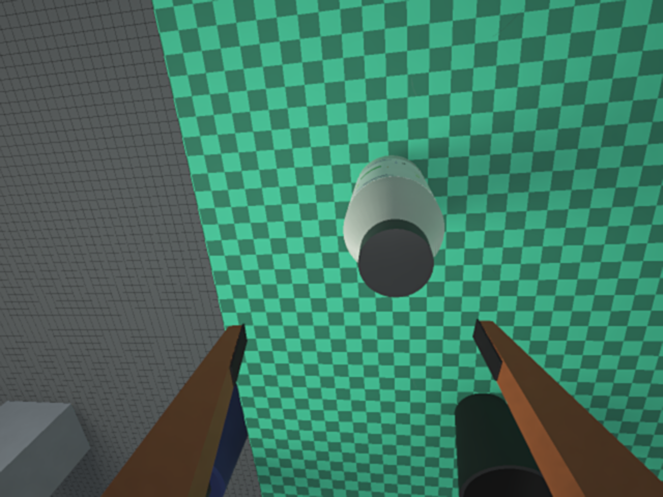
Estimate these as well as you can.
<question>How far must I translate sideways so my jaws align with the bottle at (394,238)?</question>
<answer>right: 1.6 centimeters</answer>
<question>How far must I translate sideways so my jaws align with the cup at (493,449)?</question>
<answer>right: 10.8 centimeters</answer>
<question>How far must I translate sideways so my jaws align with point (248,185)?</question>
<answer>left: 7.0 centimeters</answer>
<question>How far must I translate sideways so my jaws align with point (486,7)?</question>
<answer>right: 8.6 centimeters</answer>
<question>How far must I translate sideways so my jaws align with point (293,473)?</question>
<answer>left: 4.8 centimeters</answer>
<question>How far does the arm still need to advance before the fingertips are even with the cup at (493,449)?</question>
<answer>6.9 centimeters</answer>
